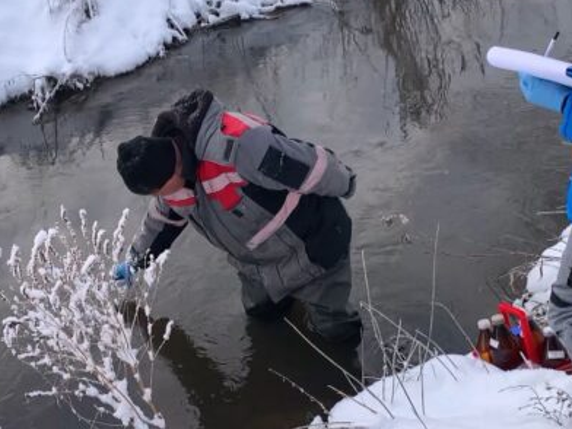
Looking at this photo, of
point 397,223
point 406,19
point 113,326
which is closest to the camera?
point 113,326

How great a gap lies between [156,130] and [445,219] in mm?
2304

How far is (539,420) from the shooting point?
106 inches

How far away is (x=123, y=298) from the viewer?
4462 millimetres

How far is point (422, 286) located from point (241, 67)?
408cm

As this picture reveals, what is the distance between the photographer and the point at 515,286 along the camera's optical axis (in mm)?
4655

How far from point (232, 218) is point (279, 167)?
38 centimetres

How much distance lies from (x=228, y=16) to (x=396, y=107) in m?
3.20

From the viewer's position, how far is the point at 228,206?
3771mm

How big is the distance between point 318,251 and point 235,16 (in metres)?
5.95

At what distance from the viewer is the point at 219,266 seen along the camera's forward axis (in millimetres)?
5219

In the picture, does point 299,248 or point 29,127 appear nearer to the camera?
point 299,248

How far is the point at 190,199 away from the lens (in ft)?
12.3

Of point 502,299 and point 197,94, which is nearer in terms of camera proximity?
point 197,94

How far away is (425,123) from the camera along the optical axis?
6511 mm

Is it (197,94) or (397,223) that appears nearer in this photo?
(197,94)

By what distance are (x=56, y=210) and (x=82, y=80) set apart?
2.49 meters

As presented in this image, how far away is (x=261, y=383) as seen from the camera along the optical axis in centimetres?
432

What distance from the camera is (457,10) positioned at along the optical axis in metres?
8.65

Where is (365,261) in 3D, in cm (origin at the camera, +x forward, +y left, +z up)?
(505, -48, -29)

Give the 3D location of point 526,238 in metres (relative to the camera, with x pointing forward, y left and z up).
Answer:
(5.02, -1.42, -0.15)

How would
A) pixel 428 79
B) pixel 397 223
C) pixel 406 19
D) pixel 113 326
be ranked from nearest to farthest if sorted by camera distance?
1. pixel 113 326
2. pixel 397 223
3. pixel 428 79
4. pixel 406 19

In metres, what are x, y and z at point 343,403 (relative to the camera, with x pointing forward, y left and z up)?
(3.48, -0.24, -0.81)
